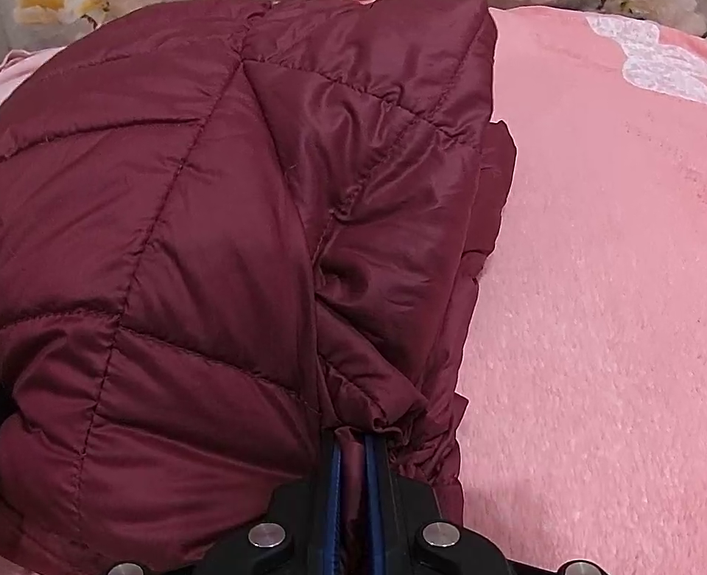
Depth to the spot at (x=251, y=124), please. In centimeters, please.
11.9
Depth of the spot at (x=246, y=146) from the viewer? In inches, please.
4.5
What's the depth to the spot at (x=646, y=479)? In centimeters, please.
10.3
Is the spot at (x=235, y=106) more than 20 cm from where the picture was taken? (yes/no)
no
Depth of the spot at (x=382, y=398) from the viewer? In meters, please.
0.103
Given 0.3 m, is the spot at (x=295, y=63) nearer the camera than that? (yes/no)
yes
